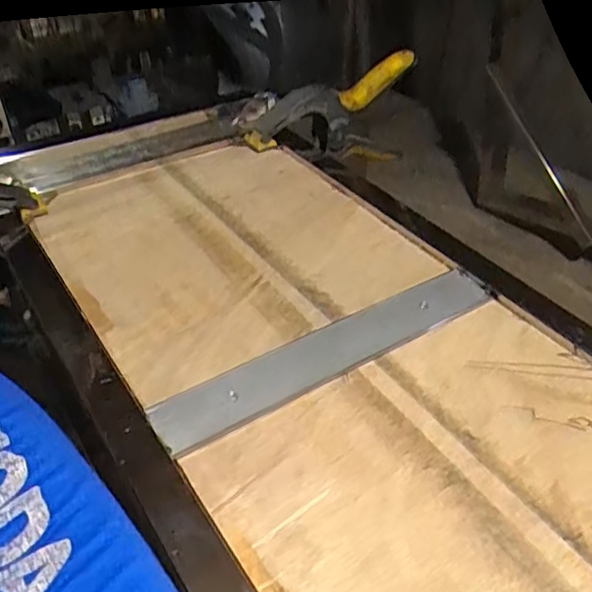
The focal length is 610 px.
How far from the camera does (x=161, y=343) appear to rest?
15.98 inches

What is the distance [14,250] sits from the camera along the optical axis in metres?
0.526

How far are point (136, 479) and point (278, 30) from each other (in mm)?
1129

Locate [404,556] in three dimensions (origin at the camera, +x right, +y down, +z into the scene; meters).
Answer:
(0.052, 0.126, 0.294)

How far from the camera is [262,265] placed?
0.480m

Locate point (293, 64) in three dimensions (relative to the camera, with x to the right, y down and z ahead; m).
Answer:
(-0.006, -0.476, 1.259)

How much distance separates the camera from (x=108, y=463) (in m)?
0.327

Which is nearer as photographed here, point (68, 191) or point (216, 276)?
point (216, 276)

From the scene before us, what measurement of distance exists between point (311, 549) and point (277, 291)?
20.1 centimetres

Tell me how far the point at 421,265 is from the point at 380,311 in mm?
65

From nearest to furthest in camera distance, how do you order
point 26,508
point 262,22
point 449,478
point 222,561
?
point 26,508 → point 222,561 → point 449,478 → point 262,22

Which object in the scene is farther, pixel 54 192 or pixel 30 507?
pixel 54 192

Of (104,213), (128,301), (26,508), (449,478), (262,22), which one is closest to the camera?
(26,508)

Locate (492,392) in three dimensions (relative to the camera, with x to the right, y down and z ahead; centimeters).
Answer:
(12.0, 5.9, 37.2)

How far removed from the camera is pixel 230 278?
0.466m

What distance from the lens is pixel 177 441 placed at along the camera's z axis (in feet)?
1.115

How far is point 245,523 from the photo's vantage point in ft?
1.006

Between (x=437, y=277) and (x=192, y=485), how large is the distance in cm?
24.1

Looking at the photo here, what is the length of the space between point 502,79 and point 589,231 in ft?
1.207

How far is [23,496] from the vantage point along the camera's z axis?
8.68 inches

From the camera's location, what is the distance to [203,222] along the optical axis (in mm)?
524

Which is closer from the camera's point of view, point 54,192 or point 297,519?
point 297,519

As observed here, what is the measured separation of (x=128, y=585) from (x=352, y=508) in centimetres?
13.0
